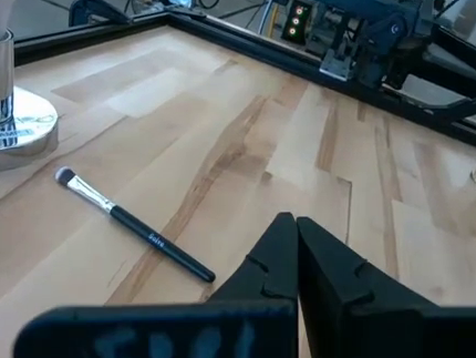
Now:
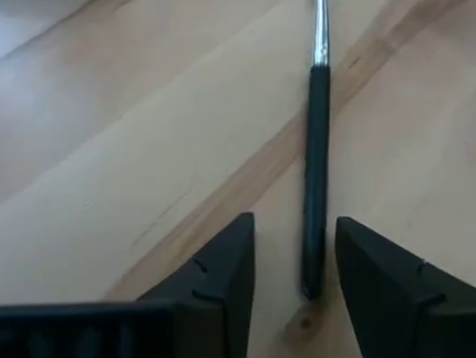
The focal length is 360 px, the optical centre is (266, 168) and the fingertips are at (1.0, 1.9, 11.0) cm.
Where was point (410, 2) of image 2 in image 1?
[214, 159]
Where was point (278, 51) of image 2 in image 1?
[156, 187]
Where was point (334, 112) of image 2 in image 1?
[191, 212]
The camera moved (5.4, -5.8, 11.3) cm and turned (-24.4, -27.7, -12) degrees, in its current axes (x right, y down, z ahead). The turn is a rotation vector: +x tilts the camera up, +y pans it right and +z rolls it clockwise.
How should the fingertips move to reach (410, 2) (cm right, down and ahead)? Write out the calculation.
Match in image 1: (214, 159)
Lens distortion: small, but the shift is too small to rely on once the turn is undone
Depth by eye ≈ 16.3 cm
Right of the camera = (x − centre x) × depth ÷ focal length = (410 − 266) × 16.3 ÷ 360 = 6.5 cm
Down from the camera = (y − centre y) × depth ÷ focal length = (2 − 168) × 16.3 ÷ 360 = -7.5 cm
From the fingertips = (right, down, depth) − fingertips = (6.5, -7.5, 16.3) − (1.0, 1.9, 11.0) = (5.5, -9.4, 5.3) cm
Between the fingers? no
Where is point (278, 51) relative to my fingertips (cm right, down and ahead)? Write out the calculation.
Match in image 1: (156, 187)
Lens distortion: small
With the camera's turn undone = (156, 187) rotated by (24.4, 27.7, 12) degrees = (350, 21)
Shift in x = 350 − 278 = 72 px
Pixels from centre = 350 − 266 = 84 px
Depth = (focal length × move right − pixels from centre × move ahead) ÷ shift = (360 × 5.4 − 84 × 11.3) ÷ 72 = (1944 − 949.2) ÷ 72 = 994.8 ÷ 72 = 13.8 cm
Right of the camera = (x − centre x) × depth ÷ focal length = (278 − 266) × 13.8 ÷ 360 = 0.5 cm
Down from the camera = (y − centre y) × depth ÷ focal length = (51 − 168) × 13.8 ÷ 360 = -4.5 cm
From the fingertips = (right, down, depth) − fingertips = (0.5, -4.5, 13.8) − (1.0, 1.9, 11.0) = (-0.5, -6.4, 2.8) cm
Between the fingers? no
